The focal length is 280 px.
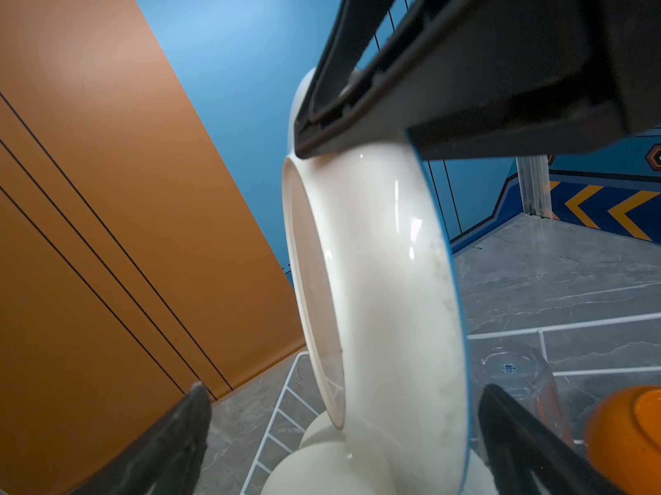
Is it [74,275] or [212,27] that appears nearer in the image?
[212,27]

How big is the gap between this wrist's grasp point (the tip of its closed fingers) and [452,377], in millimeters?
43

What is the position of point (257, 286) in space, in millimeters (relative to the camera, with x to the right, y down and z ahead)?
(-139, 71, 547)

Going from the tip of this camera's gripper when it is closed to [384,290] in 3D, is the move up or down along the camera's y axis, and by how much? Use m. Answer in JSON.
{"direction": "up", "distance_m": 0.039}

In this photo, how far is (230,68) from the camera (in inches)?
17.14

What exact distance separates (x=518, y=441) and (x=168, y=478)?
0.095 metres

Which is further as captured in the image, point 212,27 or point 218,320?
point 218,320

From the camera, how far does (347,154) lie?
8.1cm

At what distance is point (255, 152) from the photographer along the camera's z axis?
0.478 metres

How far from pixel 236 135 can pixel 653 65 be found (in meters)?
0.494

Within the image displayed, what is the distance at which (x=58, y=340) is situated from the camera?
486 millimetres

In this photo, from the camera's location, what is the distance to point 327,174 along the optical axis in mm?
88

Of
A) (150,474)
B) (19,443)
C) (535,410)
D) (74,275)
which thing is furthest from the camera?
(19,443)

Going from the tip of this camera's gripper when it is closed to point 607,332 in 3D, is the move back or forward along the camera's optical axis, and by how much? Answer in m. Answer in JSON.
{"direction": "forward", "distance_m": 0.244}

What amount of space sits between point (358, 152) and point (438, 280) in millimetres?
39

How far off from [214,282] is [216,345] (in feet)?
0.410

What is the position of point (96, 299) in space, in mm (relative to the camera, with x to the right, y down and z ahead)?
(-382, 79, 482)

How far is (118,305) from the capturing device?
494mm

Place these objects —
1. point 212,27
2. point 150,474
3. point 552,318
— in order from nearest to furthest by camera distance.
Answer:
point 150,474
point 552,318
point 212,27

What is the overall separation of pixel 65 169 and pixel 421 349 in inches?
21.70

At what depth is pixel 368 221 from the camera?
0.076 metres

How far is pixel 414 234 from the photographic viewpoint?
0.225ft

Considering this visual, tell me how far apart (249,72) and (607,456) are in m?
0.591

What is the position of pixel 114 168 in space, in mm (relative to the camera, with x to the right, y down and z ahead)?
(-322, -112, 436)

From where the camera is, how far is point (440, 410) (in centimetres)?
6.9

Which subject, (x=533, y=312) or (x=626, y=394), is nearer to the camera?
(x=626, y=394)

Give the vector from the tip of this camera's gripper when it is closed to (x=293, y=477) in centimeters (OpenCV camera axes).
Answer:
(-2.9, 9.9, 10.2)
